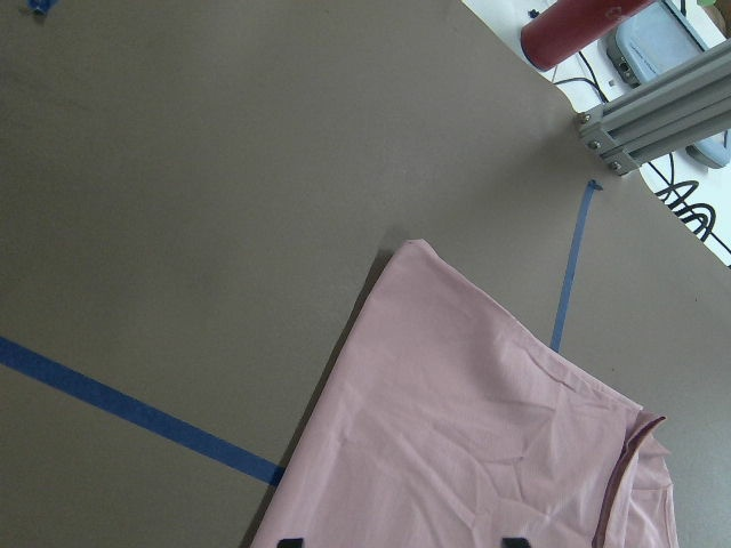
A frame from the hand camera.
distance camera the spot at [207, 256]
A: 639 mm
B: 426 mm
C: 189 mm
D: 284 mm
D
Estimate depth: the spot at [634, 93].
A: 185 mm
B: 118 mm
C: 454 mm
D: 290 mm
C
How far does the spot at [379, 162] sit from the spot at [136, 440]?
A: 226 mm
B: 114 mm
A
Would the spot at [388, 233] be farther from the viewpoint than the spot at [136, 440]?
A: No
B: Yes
B
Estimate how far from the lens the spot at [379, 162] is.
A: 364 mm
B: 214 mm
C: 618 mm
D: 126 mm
A
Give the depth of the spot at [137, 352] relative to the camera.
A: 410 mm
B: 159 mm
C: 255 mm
C
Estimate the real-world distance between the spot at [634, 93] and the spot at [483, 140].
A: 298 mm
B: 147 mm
B
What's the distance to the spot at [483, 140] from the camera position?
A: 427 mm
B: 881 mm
A
